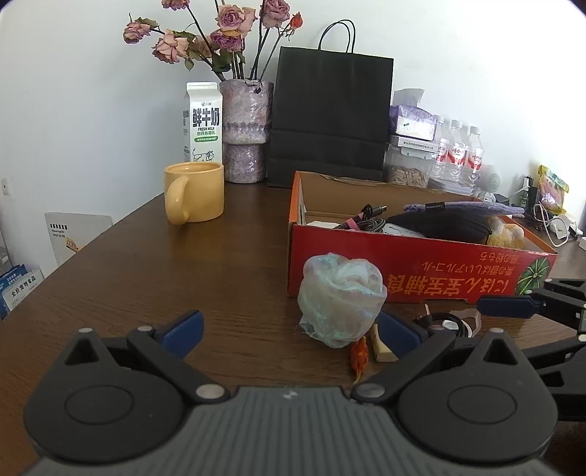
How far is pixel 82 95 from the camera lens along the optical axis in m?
0.608

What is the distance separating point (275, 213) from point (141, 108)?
0.569 meters

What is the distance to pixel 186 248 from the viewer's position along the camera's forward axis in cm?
31.6

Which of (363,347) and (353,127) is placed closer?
(363,347)

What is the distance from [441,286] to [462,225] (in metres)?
0.069

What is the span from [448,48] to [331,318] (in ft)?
2.601

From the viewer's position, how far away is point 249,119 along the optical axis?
54.2cm

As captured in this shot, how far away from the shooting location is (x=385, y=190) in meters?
0.418

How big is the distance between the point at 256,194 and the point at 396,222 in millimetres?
302

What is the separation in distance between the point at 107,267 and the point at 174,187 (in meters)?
0.134

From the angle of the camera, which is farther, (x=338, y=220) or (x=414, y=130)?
(x=414, y=130)

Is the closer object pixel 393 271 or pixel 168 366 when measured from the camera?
pixel 168 366

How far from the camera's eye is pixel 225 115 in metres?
0.538

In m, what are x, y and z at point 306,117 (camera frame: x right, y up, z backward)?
(0.032, 0.274, -0.547)

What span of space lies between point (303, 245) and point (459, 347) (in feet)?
0.504

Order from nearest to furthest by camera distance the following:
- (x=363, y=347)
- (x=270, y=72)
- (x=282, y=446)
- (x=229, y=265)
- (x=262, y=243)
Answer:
(x=282, y=446) < (x=363, y=347) < (x=229, y=265) < (x=262, y=243) < (x=270, y=72)

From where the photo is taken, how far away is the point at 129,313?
20.2 cm

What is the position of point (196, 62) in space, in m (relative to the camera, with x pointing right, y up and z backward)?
(-0.254, 0.489, -0.584)

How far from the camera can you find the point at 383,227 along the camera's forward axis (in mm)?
279

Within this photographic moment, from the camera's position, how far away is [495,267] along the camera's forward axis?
220 mm

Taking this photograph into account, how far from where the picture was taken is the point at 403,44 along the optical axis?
1.740 ft

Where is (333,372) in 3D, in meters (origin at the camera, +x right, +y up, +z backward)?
(0.029, -0.087, -0.171)

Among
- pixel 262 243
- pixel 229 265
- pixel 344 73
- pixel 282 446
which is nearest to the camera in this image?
pixel 282 446
